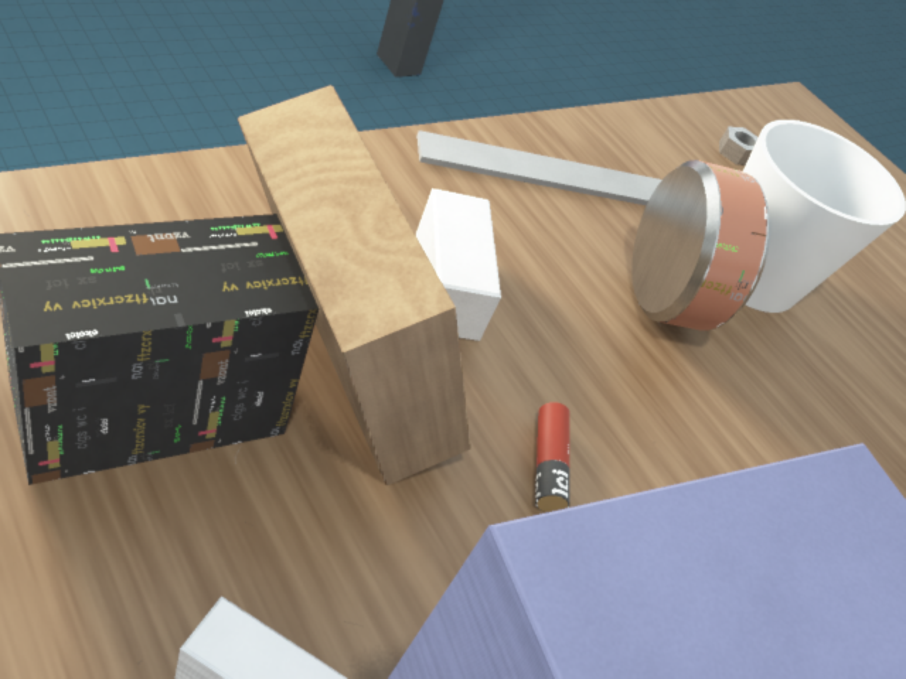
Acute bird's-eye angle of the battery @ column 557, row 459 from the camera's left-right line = 84°
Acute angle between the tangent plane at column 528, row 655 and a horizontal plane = 90°
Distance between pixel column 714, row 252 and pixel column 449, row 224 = 5 inches
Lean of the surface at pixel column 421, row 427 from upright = 0°
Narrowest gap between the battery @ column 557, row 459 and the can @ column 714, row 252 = 3 inches
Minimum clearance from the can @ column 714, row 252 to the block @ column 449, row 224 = 4 inches
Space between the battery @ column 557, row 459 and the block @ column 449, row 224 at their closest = 2 inches
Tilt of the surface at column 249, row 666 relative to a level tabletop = 0°
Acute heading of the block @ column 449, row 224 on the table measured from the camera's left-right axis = 87°
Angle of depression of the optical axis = 45°
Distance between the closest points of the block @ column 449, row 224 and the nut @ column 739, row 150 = 10 inches
